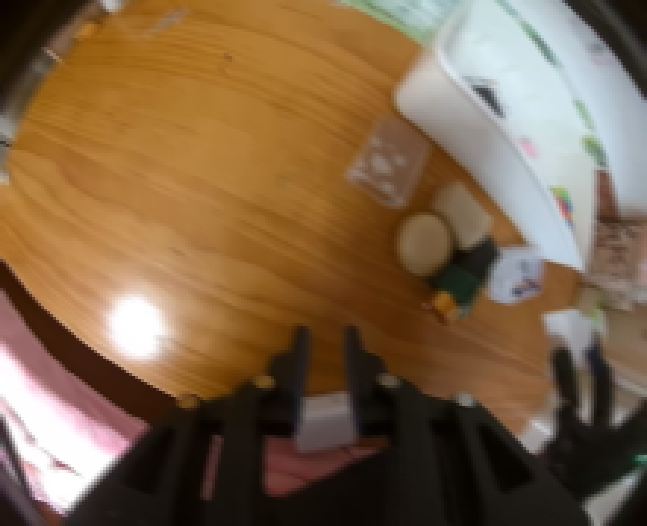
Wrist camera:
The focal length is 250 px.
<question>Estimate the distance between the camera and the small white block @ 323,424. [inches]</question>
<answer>6.9 in</answer>
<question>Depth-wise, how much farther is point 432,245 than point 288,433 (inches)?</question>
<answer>4.8 in</answer>
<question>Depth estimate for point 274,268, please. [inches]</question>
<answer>7.0 in</answer>
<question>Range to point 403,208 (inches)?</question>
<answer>7.6 in</answer>
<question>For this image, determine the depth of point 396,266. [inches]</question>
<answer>7.9 in</answer>
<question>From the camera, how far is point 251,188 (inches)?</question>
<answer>6.5 in</answer>
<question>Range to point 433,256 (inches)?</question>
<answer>7.4 in</answer>
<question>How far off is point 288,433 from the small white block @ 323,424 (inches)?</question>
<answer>5.2 in</answer>
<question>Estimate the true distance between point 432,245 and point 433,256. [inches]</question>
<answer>0.4 in</answer>
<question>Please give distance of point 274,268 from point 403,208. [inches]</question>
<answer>4.5 in</answer>
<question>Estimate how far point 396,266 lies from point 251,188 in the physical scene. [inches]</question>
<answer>5.1 in</answer>
